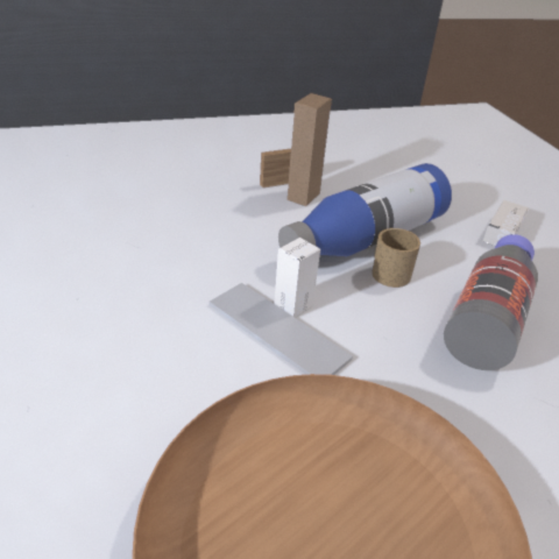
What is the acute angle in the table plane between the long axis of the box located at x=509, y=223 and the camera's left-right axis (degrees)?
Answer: 58°
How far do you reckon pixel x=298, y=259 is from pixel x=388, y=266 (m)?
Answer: 0.090 m
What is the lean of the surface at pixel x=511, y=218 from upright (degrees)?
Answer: 90°
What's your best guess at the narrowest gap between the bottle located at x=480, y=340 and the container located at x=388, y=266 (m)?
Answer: 0.041 m
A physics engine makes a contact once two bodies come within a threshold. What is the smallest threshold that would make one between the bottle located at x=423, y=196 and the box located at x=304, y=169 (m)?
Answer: 0.043 m
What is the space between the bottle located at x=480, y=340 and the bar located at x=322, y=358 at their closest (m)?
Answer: 0.062 m
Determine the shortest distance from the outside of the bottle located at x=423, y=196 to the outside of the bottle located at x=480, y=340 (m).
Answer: 0.061 m
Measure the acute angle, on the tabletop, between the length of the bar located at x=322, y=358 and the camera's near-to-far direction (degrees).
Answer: 50°
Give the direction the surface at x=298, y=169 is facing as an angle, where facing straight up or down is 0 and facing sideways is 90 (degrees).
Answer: 90°
